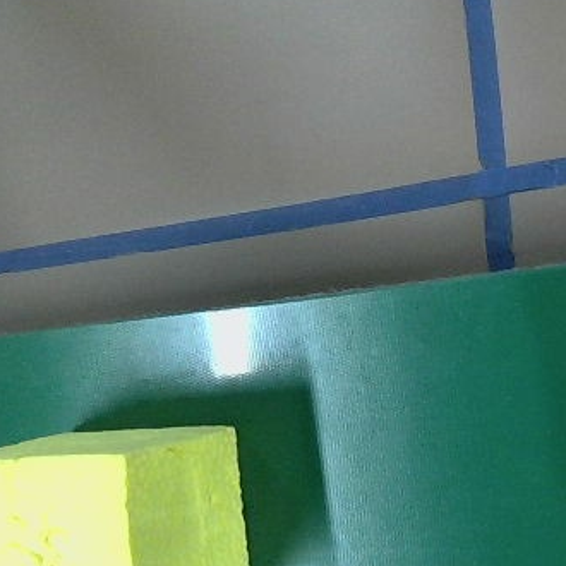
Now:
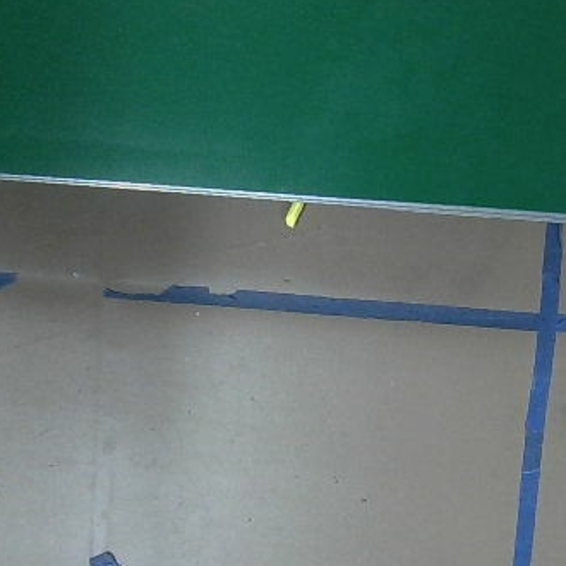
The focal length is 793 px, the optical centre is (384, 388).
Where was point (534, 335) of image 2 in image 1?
out of view
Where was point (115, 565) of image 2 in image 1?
out of view
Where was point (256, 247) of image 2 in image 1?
out of view
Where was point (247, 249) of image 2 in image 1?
out of view
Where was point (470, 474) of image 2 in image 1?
out of view
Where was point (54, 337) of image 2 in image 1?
out of view
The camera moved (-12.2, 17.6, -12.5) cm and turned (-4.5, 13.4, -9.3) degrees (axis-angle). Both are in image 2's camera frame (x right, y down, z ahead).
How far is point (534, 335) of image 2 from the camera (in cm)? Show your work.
In image 1: out of view, so can't triangulate
Depth ≈ 44.8 cm
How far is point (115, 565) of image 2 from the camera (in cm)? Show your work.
In image 1: out of view, so can't triangulate
Depth ≈ 47.5 cm
